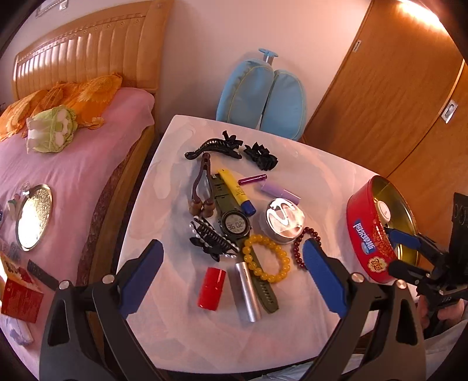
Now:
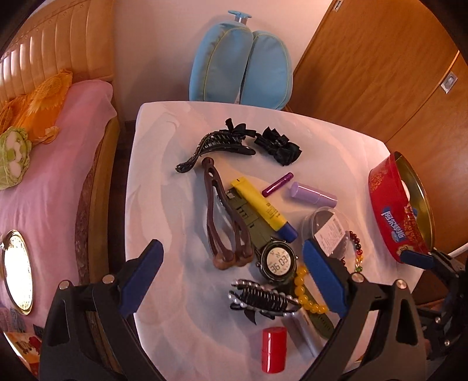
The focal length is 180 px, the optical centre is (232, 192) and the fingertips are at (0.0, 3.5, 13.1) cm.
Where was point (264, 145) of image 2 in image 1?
[250, 154]
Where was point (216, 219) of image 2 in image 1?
[201, 188]
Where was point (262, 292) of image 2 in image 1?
[213, 233]
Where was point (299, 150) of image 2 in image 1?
[276, 160]
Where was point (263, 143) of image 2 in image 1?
[250, 152]
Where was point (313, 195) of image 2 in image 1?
[278, 190]
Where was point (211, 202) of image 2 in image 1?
[199, 176]
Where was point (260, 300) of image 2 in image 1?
[210, 238]
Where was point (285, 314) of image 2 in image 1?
[225, 256]
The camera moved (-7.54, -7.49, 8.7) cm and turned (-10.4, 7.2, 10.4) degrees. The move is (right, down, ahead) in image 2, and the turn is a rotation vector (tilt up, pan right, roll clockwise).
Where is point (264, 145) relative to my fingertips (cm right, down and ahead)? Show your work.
Same point in image 1: (250, 154)
Lens distortion: small
Corrected for the turn = (250, 154) rotated by (10.4, -7.2, -10.4) degrees = (217, 118)
Parallax in x = 217 - 264 = -47 px
Pixels from centre = 217 - 232 = -15 px
Depth = (focal length × move right - pixels from centre × move ahead) / parallax = (180 × (-7.54) - (-15) × 8.7) / (-47) = (-1357.2 - (-130.5)) / (-47) = -1226.7 / (-47) = 26.1 cm
Right of the camera ≈ 4.8 cm
Down from the camera ≈ -7.1 cm
From the fingertips = (right, down, depth) - fingertips = (4.8, -7.1, 26.1) - (0.0, 3.5, 13.1) = (4.8, -10.6, 13.0) cm
Between the fingers? no
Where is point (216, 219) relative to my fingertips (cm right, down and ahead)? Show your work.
Same point in image 1: (201, 188)
Lens distortion: small
Corrected for the turn = (201, 188) rotated by (10.4, -7.2, -10.4) degrees = (173, 162)
Parallax in y = 162 - 219 = -57 px
Pixels from centre = 162 - 192 = -30 px
Depth = (focal length × move down - pixels from centre × move ahead) / parallax = (180 × (-7.49) - (-30) × 8.7) / (-57) = (-1348.2 - (-261)) / (-57) = -1087.2 / (-57) = 19.1 cm
Right of the camera = (x - centre x) × depth / focal length = (216 - 232) × 19.1 / 180 = -1.7 cm
Down from the camera = (y - centre y) × depth / focal length = (219 - 192) × 19.1 / 180 = 2.9 cm
From the fingertips = (right, down, depth) - fingertips = (-1.7, 2.9, 19.1) - (0.0, 3.5, 13.1) = (-1.7, -0.6, 6.0) cm
Between the fingers? no
